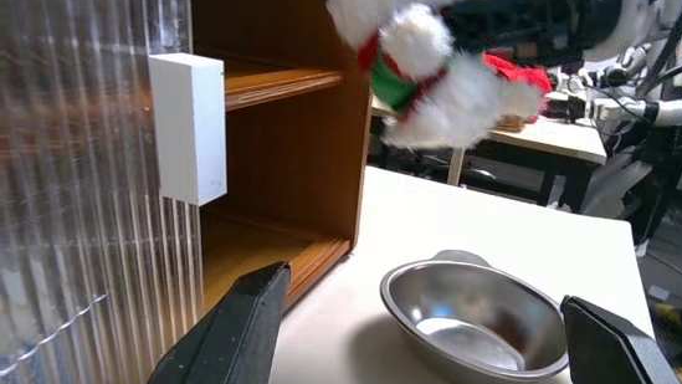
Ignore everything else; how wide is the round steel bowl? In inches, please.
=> 5.7
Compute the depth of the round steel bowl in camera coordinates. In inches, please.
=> 16.4
